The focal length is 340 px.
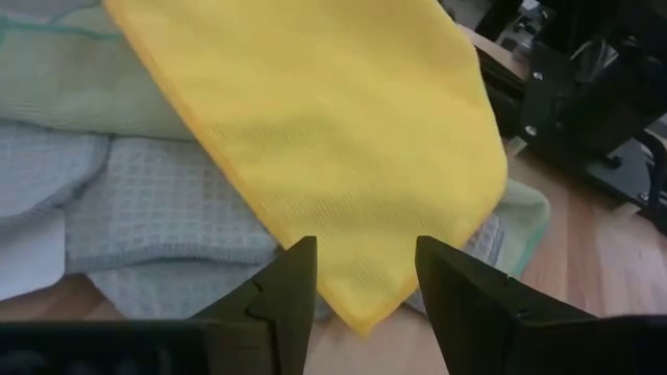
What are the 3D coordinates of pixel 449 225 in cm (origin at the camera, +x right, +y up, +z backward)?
(5.8, -1.8, -17.0)

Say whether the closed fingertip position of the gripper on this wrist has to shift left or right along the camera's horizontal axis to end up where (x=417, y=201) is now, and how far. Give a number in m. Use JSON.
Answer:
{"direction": "right", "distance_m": 0.030}

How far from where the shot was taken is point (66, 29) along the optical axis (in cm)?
17.9

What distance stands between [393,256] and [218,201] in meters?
0.085

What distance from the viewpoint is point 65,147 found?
0.504ft

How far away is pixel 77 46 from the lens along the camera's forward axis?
174mm

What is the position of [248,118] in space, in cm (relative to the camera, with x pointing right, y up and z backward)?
(-3.9, 3.2, -15.5)

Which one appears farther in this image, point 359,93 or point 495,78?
point 495,78

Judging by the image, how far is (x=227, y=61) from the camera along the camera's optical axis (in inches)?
6.37

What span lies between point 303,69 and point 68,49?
0.396 ft

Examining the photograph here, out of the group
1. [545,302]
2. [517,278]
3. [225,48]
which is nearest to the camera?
[545,302]

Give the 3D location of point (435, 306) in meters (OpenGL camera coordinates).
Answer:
(0.028, -0.033, -0.093)

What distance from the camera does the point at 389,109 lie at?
0.181 metres

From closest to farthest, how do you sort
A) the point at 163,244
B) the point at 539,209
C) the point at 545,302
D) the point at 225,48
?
the point at 545,302 < the point at 163,244 < the point at 225,48 < the point at 539,209

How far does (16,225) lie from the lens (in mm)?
126

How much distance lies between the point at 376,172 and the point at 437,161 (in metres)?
0.037

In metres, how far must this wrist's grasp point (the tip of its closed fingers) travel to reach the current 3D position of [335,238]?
0.046

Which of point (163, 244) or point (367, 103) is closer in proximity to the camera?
point (163, 244)

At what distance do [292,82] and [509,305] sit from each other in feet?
0.461

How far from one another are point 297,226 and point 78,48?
5.81 inches

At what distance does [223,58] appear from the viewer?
162 mm

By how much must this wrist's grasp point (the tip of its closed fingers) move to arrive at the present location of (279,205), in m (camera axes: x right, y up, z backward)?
(-0.035, 0.011, -0.043)

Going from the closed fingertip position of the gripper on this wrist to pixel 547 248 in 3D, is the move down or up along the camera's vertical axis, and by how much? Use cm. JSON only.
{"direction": "down", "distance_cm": 2.5}

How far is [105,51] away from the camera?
0.176 m

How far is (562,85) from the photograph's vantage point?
13.68 inches

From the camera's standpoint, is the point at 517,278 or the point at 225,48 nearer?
the point at 225,48

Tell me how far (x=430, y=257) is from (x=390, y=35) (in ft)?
0.470
